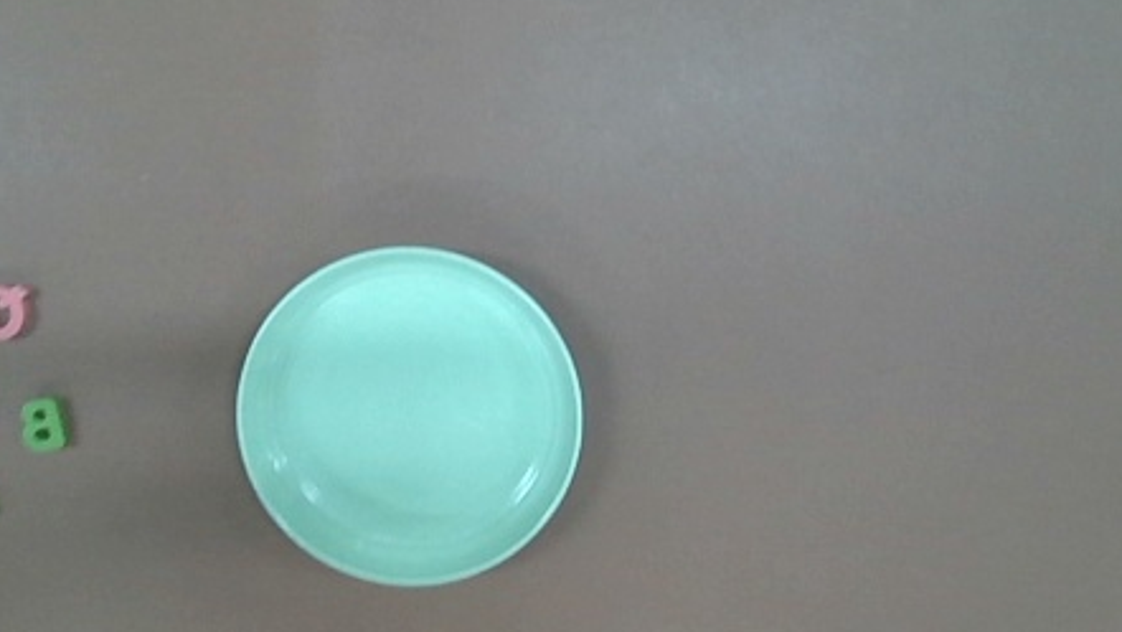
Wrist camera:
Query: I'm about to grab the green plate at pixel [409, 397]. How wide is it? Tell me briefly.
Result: Around 7.7 inches, I'd say.
